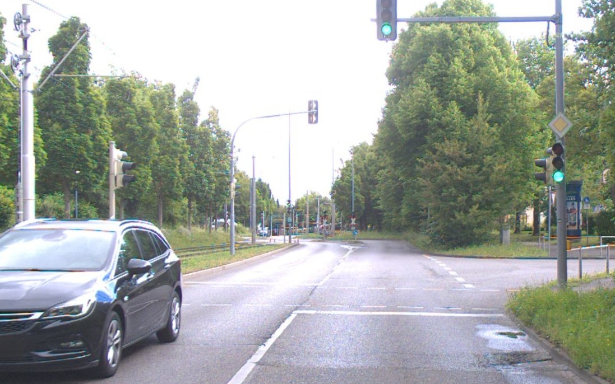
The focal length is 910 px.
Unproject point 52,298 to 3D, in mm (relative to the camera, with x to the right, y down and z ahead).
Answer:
(-2357, 950, 8665)

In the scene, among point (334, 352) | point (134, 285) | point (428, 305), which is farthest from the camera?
point (428, 305)

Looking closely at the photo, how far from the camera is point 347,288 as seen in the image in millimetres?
21585

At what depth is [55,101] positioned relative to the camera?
4666 cm

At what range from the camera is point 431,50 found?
187 ft

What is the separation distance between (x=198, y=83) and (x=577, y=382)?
71.2 meters

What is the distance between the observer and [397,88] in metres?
64.3

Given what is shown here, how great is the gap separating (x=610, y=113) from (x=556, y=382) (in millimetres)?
6838

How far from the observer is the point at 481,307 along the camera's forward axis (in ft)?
55.9

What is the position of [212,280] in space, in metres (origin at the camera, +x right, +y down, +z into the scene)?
(-2.57, 2.32, 25.08)

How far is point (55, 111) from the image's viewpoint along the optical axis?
46.9 meters

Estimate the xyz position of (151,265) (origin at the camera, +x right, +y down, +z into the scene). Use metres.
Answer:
(-1.67, 0.76, 9.91)

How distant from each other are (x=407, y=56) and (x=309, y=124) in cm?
2390

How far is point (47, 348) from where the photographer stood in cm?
863

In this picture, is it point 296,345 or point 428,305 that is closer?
point 296,345

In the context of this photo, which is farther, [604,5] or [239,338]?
[604,5]

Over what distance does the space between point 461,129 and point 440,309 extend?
3842 centimetres

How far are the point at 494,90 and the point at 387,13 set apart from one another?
38309 millimetres

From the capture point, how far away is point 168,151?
6713 cm

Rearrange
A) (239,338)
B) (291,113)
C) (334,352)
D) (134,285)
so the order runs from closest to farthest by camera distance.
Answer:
(134,285) < (334,352) < (239,338) < (291,113)

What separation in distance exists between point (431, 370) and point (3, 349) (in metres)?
4.18

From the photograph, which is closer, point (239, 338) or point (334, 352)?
point (334, 352)

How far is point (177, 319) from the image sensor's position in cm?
1173
